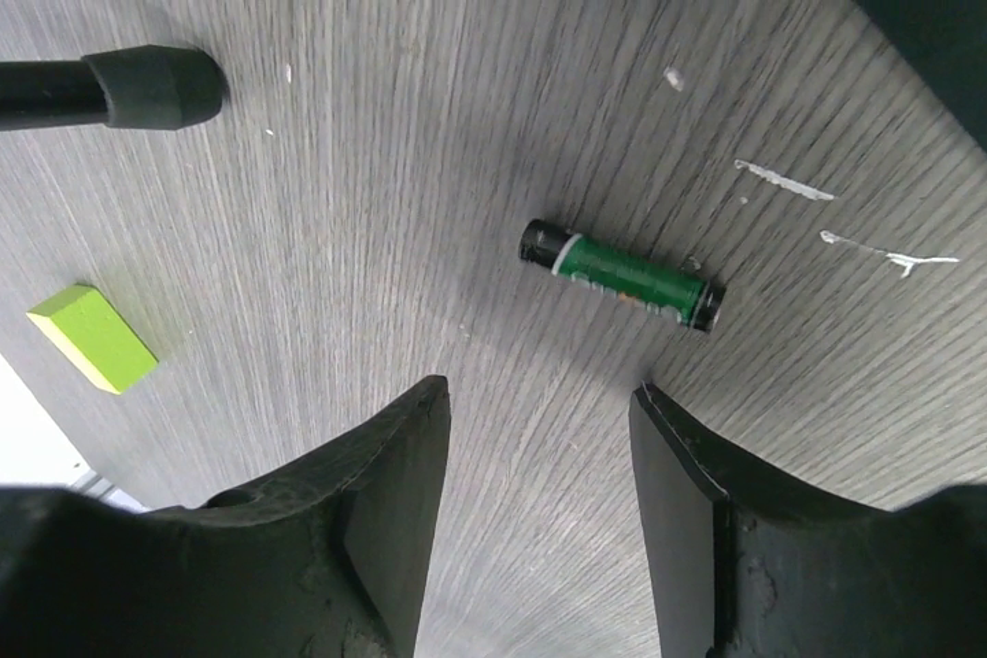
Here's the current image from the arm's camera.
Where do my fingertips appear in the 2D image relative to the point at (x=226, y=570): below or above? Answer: above
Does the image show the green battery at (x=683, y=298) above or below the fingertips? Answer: above
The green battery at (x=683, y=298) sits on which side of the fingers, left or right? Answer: right
